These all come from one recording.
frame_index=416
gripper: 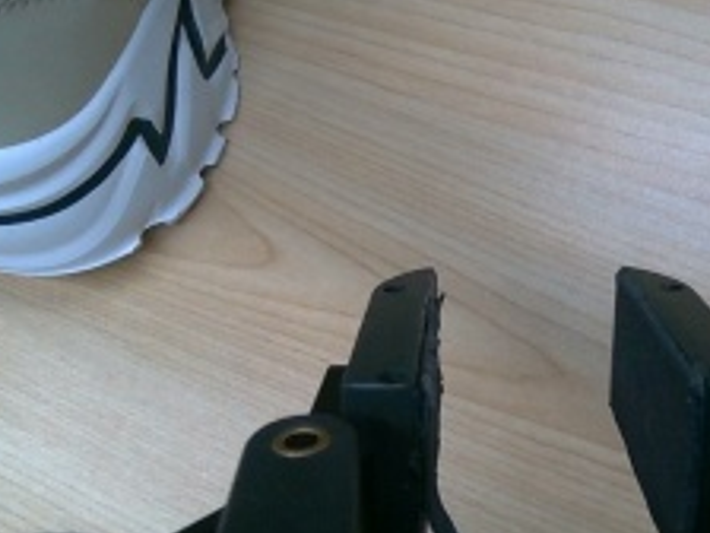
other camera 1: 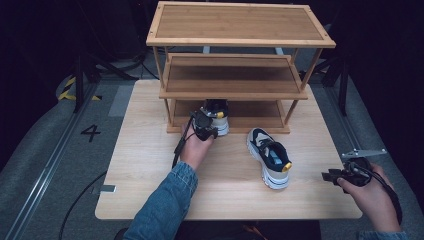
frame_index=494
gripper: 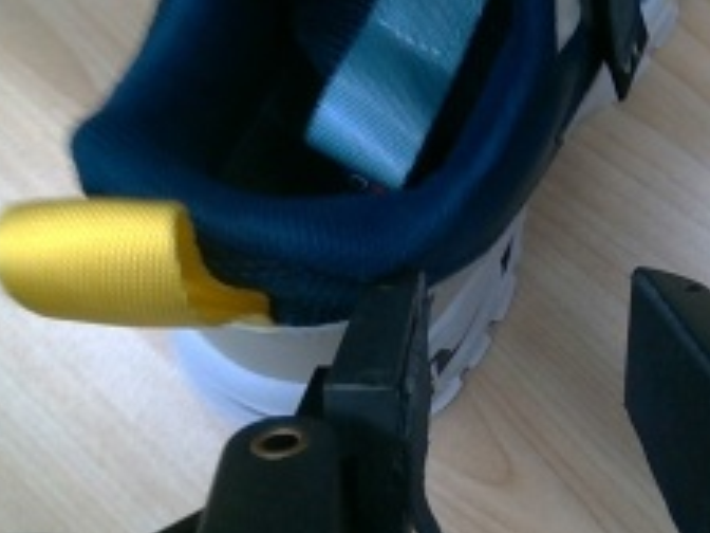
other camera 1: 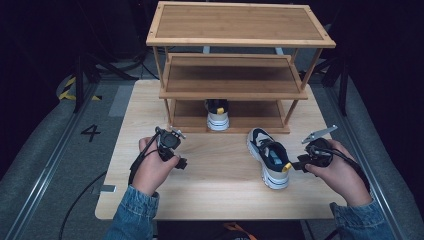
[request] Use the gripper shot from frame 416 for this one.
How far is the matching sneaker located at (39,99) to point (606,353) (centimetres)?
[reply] About 13.7 cm.
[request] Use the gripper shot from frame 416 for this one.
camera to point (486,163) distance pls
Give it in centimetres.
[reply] About 18.0 cm.
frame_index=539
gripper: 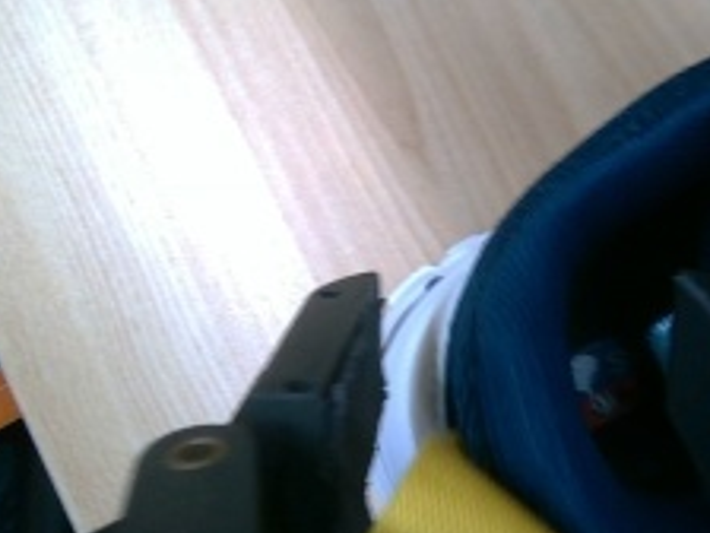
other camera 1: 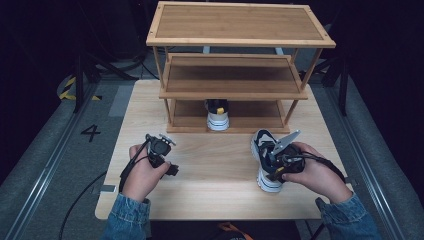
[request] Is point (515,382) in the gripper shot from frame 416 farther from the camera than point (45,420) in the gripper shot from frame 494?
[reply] No.
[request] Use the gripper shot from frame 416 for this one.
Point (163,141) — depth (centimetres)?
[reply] About 18.0 cm.
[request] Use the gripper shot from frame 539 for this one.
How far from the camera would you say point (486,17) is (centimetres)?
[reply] About 17.9 cm.
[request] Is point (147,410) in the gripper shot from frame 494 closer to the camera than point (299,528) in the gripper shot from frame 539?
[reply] No.
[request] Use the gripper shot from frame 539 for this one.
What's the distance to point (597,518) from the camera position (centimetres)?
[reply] About 8.7 cm.
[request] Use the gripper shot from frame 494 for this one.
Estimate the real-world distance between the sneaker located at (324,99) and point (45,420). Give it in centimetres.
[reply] About 13.0 cm.
